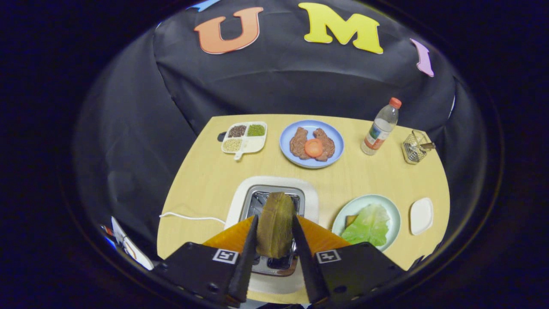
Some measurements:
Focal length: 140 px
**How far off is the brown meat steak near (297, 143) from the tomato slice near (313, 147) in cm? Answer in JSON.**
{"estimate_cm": 5.3}

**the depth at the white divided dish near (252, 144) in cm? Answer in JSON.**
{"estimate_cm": 44.6}

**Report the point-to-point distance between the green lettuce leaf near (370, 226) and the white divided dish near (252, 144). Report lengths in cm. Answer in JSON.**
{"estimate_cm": 43.9}

